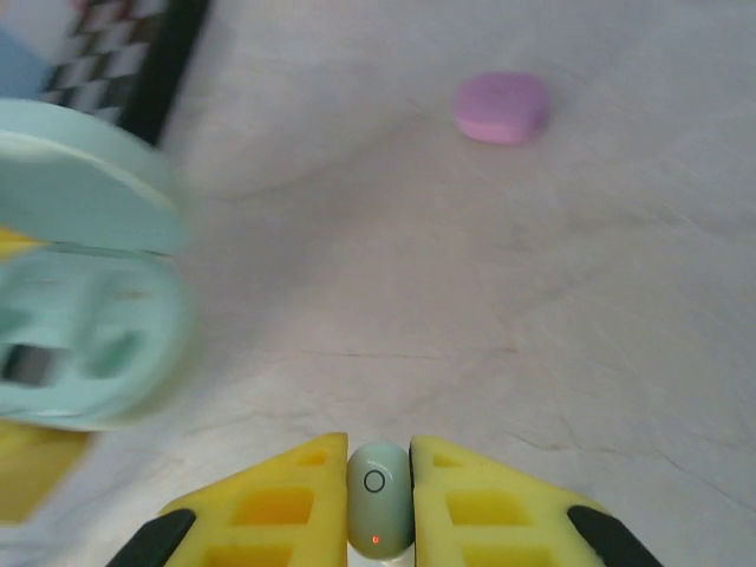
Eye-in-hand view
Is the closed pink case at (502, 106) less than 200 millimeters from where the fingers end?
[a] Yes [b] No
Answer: b
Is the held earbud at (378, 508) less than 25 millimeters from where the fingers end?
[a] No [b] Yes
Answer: b
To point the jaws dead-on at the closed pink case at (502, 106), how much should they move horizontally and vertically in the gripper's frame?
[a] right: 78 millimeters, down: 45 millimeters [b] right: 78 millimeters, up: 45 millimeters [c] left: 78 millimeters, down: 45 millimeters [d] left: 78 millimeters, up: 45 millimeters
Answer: b
